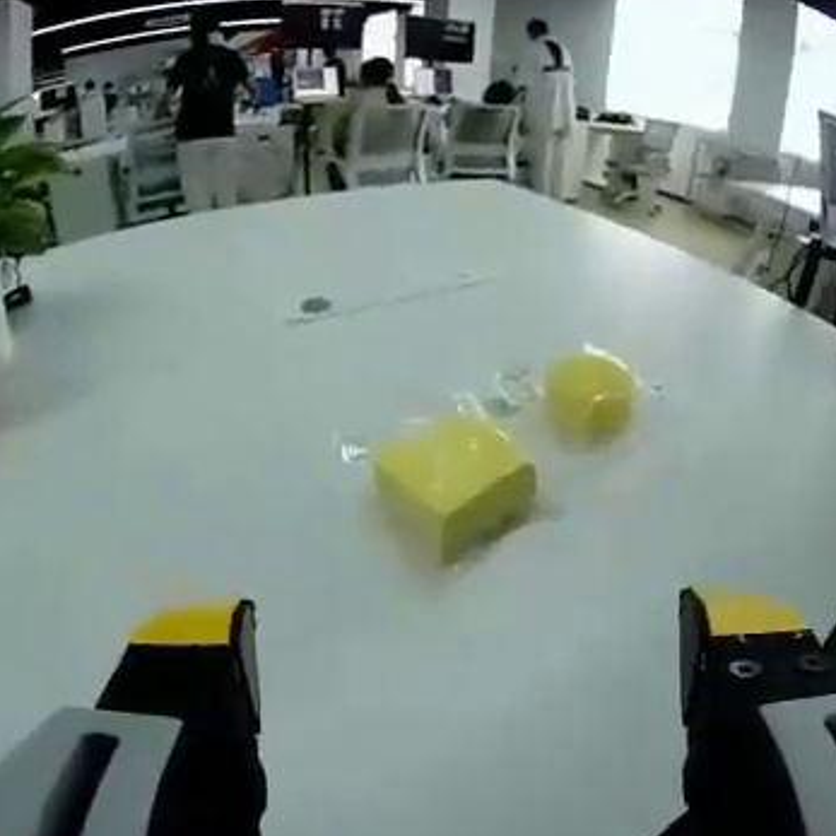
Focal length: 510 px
Input: Is the square yellow silicone block at [454, 480]'s width under 200 mm?
[1] No
[2] Yes
Output: [2] Yes
Input: Which is the far one, the large white oval table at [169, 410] or the square yellow silicone block at [454, 480]?
[1] the square yellow silicone block
[2] the large white oval table
Output: [2] the large white oval table
Input: How much distance separates the camera from the round yellow silicone block at [593, 389]?
[1] 727 mm
[2] 421 mm
Output: [2] 421 mm
Input: the round yellow silicone block at [593, 389] how wide
[1] 57 mm
[2] 83 mm
Output: [2] 83 mm
Input: How far from the large white oval table is the square yellow silicone block at [454, 480]?
[1] 280 mm
[2] 572 mm
[3] 67 mm
[4] 137 mm
Output: [1] 280 mm
